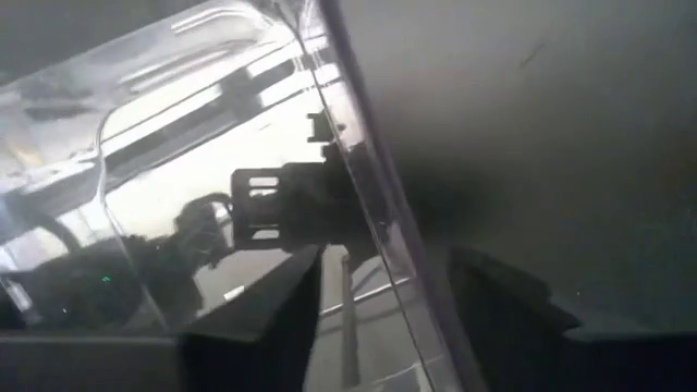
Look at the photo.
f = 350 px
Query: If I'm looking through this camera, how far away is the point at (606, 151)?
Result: The camera is 5.2 inches from the point at (606, 151).
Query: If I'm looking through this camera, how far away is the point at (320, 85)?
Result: The camera is 5.3 inches from the point at (320, 85).
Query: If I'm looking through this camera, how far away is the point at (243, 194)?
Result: The camera is 5.6 inches from the point at (243, 194).
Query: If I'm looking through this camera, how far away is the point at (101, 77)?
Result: The camera is 5.3 inches from the point at (101, 77).
